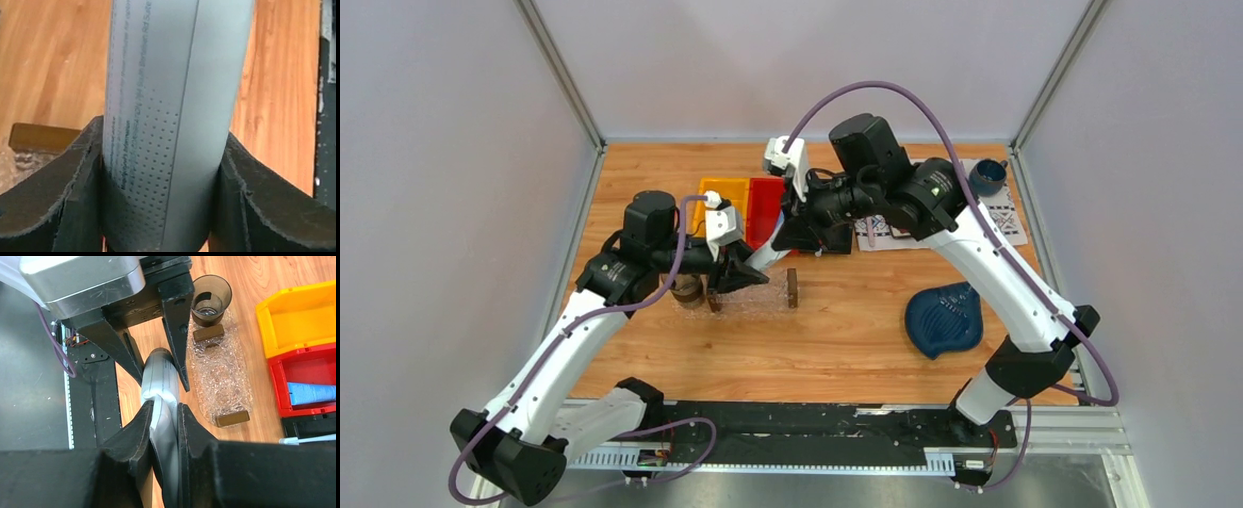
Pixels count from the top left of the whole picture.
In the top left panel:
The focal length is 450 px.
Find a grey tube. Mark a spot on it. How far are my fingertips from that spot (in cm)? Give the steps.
Where the fingertips would meet: pixel (158, 128), depth: about 14.9 cm
Grey tube: pixel (176, 9), depth: about 7.8 cm
Ahead = object depth - fingertip depth = 7.8 - 14.9 = -7.1 cm
Right of the fingertips: about 0.4 cm
Down from the fingertips: about -2.9 cm
Total distance = sqrt(ahead^2 + right^2 + down^2) = sqrt((-7.1)^2 + 0.4^2 + (-2.9)^2) = 7.7 cm
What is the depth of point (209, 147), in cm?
9.6
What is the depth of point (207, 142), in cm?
9.4
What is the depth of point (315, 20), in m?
0.49
